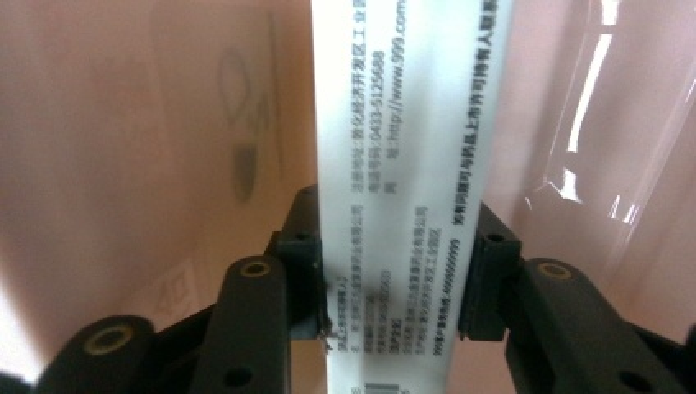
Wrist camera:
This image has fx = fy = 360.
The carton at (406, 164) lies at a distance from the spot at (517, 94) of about 9.8 cm.
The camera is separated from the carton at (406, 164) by 6.5 cm.
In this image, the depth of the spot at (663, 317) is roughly 17.5 cm.
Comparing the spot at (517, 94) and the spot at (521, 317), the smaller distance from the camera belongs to the spot at (521, 317).
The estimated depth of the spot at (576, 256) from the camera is 16.7 cm.
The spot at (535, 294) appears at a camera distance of 6.6 cm.
